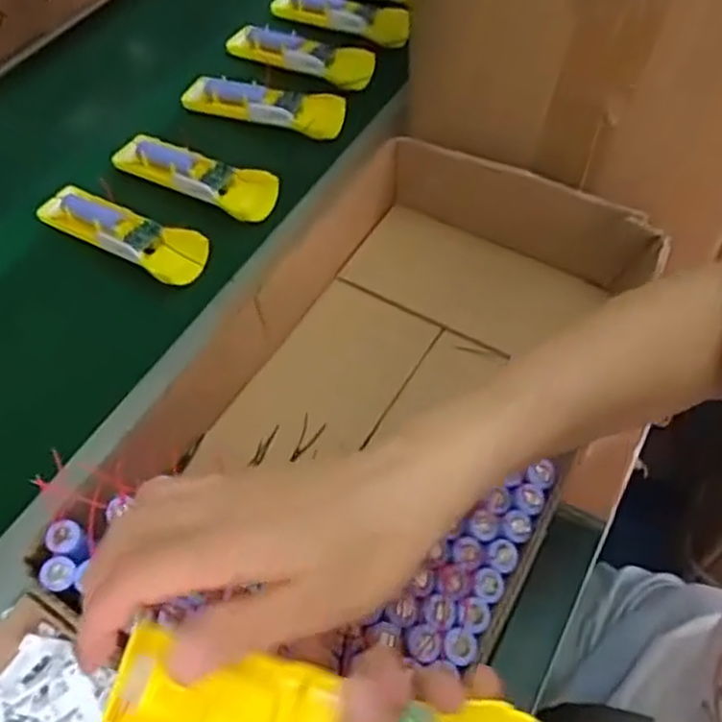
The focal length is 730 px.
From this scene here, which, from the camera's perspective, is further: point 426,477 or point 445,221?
point 445,221

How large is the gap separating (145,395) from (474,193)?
11.93 inches

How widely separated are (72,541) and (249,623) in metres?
0.167

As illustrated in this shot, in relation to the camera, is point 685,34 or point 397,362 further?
point 397,362

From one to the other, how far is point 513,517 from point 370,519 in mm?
145

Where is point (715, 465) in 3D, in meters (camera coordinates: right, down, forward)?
(0.398, 0.117, 0.822)

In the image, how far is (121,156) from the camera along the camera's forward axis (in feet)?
2.199

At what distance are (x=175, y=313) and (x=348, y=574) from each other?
0.578 meters

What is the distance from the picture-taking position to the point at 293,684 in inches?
11.63

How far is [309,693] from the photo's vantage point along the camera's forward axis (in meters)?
0.293

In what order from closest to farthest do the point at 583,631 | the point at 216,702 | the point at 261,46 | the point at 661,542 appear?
1. the point at 216,702
2. the point at 583,631
3. the point at 261,46
4. the point at 661,542

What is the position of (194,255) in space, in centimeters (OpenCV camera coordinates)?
(-13.5, -8.5, 59.3)

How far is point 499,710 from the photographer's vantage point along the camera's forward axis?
276mm

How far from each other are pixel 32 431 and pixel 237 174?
1.277ft

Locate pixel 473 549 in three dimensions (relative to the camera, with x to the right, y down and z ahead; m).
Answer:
(0.062, 0.103, 0.401)

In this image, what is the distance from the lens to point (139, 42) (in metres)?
0.894

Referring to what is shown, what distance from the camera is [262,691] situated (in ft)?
0.966

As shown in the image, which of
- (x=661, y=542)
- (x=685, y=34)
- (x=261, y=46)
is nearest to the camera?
(x=685, y=34)

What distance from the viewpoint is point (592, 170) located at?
53.1 cm

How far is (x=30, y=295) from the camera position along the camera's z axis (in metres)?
0.770

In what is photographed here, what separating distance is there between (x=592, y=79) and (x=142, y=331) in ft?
1.745

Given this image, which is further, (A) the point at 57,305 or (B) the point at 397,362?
(A) the point at 57,305

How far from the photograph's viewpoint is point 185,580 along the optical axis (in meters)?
0.278
